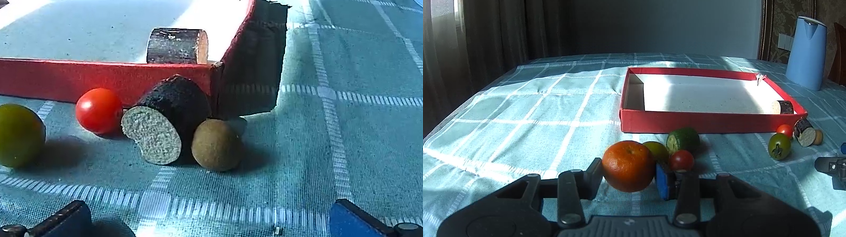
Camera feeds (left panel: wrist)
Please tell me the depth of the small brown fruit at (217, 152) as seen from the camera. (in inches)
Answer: around 6.7 in
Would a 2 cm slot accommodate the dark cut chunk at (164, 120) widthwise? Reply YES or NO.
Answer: NO
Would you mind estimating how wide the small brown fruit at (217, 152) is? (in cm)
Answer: around 2.4 cm
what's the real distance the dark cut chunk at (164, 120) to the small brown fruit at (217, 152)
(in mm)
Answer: around 28 mm
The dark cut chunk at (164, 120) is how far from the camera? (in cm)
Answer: around 17.1 cm
